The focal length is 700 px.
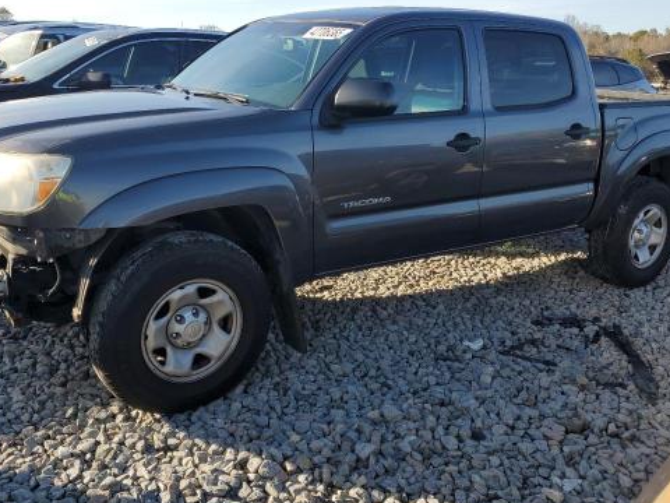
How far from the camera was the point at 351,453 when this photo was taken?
310cm

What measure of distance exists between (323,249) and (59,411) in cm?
151

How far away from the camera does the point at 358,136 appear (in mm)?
3634

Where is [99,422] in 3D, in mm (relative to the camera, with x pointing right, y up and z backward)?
(-1097, -796, -3255)

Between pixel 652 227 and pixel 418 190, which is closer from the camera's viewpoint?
pixel 418 190

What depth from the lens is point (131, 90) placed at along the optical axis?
4410 millimetres

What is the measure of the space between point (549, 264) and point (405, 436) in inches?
119

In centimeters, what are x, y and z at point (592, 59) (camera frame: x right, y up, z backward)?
(454, 339, -1232)

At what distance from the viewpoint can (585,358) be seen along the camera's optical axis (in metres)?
4.13

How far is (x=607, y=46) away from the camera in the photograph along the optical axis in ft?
121

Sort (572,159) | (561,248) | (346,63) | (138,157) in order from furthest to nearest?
1. (561,248)
2. (572,159)
3. (346,63)
4. (138,157)

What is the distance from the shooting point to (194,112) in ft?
11.3

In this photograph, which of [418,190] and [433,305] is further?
[433,305]

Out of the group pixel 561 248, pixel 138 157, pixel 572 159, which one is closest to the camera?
pixel 138 157

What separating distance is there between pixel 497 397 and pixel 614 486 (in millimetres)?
751

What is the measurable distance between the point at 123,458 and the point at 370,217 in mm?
1732

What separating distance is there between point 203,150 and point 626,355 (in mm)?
2780

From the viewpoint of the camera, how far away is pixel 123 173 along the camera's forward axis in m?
2.98

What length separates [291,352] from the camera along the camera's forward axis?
13.1 feet

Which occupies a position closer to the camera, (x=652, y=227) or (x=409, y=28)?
(x=409, y=28)

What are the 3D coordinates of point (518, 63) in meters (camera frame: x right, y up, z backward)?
(1.17, 1.20, -4.44)

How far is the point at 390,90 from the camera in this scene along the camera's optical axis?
3.48m

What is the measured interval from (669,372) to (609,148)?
61.8 inches
